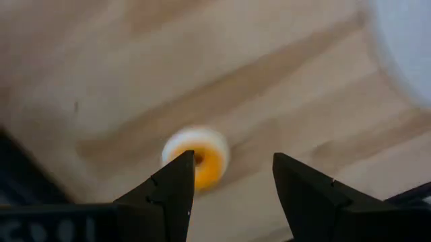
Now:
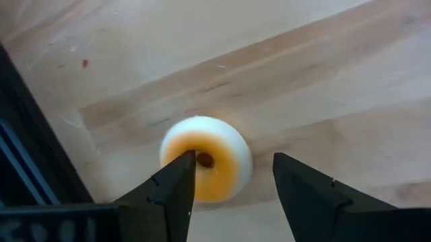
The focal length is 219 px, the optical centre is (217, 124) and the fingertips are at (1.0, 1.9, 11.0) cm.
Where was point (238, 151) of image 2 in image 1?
[221, 147]
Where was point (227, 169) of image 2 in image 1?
[214, 162]
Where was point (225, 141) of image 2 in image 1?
[214, 144]
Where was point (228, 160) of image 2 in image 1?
[214, 155]
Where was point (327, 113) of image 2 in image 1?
[270, 114]
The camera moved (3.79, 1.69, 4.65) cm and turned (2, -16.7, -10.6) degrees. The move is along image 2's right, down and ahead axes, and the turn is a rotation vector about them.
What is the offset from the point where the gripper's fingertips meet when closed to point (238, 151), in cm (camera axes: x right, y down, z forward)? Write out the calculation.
Same point in image 1: (221, 147)
Lens distortion: small
Corrected for the turn = (221, 147) rotated by (-2, 16.7, 10.6) degrees = (281, 163)
Shift in x = 281 - 238 = 43 px
Pixels from centre = 281 - 217 = 64 px
Depth = (focal length * move right - pixels from centre * move ahead) / shift = (219 * 3.79 - 64 * 4.65) / 43 = (830.01 - 297.6) / 43 = 532.41 / 43 = 12.4 cm
Right of the camera = (x - centre x) * depth / focal length = (238 - 217) * 12.4 / 219 = 1.2 cm
Down from the camera = (y - centre y) * depth / focal length = (151 - 124) * 12.4 / 219 = 1.5 cm
From the fingertips = (right, down, depth) - fingertips = (1.2, 1.5, 12.4) - (1.0, 1.9, 11.0) = (0.2, -0.4, 1.4) cm
If I closed now, would that point be between the fingertips? maybe
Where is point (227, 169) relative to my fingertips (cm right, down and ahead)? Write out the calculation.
Same point in image 1: (214, 162)
Lens distortion: small
Corrected for the turn = (214, 162) rotated by (-2, 16.7, 10.6) degrees = (271, 176)
Shift in x = 271 - 227 = 44 px
Pixels from centre = 271 - 217 = 54 px
Depth = (focal length * move right - pixels from centre * move ahead) / shift = (219 * 3.79 - 54 * 4.65) / 44 = (830.01 - 251.1) / 44 = 578.91 / 44 = 13.2 cm
Right of the camera = (x - centre x) * depth / focal length = (227 - 217) * 13.2 / 219 = 0.6 cm
Down from the camera = (y - centre y) * depth / focal length = (169 - 124) * 13.2 / 219 = 2.7 cm
From the fingertips = (right, down, depth) - fingertips = (0.6, 2.7, 13.2) - (1.0, 1.9, 11.0) = (-0.4, 0.8, 2.2) cm
If I closed now, would that point be between the fingertips? no
